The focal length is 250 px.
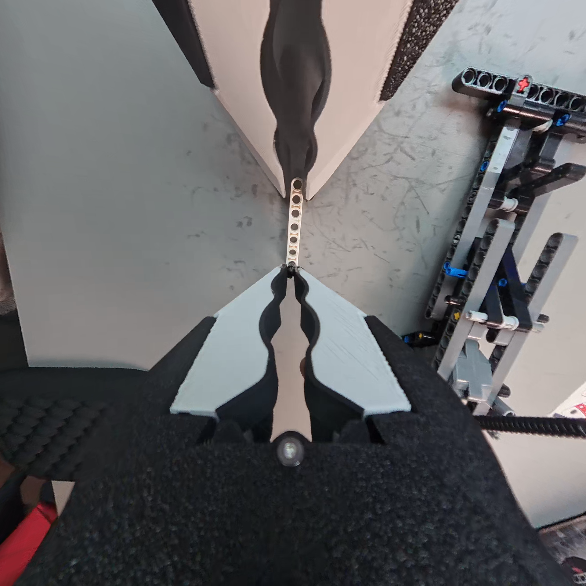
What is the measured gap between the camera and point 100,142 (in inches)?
5.51

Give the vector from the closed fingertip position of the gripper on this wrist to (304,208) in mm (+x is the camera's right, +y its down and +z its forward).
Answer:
(7, -38, 0)

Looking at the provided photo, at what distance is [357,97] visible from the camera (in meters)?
0.086

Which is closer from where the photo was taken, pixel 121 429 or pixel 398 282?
pixel 121 429

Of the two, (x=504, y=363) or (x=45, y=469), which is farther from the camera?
(x=45, y=469)

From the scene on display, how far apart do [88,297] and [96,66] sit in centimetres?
14.0

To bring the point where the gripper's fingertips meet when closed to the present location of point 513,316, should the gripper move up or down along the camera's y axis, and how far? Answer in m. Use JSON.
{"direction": "down", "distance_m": 0.026}

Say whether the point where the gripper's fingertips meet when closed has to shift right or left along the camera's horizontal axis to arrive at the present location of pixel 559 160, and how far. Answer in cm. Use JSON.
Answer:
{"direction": "right", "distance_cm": 14.3}

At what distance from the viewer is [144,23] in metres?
0.119

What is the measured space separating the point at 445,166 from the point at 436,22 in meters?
0.090

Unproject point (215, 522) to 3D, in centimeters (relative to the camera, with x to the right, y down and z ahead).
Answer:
(-1.3, 3.9, 4.2)

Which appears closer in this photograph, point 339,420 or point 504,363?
point 339,420

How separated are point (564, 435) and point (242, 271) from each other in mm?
173

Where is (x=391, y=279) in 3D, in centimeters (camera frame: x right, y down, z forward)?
(6.9, -0.9, 17.1)

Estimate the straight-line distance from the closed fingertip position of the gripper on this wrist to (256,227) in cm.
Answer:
3.7

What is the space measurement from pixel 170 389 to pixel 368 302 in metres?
0.143

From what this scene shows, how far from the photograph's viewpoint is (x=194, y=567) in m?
0.038

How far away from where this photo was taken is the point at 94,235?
16.1cm

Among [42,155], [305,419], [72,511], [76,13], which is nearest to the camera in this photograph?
[72,511]

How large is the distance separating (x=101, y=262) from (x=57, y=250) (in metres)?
0.029

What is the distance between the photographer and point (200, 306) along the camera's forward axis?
0.181 m

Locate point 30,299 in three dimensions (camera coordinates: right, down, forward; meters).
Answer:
(-0.192, 0.005, 0.180)

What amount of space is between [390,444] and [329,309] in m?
0.052

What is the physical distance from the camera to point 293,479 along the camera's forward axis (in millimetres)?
49

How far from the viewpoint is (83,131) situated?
138mm

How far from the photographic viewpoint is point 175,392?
0.068 meters

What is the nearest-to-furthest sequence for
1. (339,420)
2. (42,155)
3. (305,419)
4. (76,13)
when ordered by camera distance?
1. (339,420)
2. (76,13)
3. (42,155)
4. (305,419)
